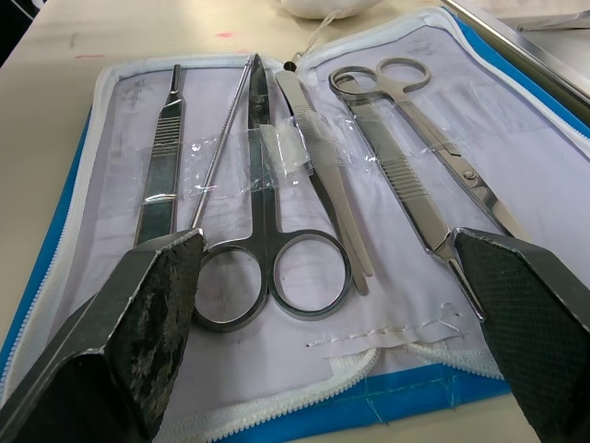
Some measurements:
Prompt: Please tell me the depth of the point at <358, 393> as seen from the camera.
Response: About 81 mm

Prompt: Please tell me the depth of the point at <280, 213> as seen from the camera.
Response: About 114 mm

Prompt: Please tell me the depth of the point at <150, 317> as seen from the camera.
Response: About 65 mm

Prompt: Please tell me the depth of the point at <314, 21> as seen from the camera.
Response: About 242 mm

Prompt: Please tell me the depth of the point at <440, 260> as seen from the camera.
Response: About 102 mm

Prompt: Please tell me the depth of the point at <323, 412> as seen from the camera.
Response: About 78 mm

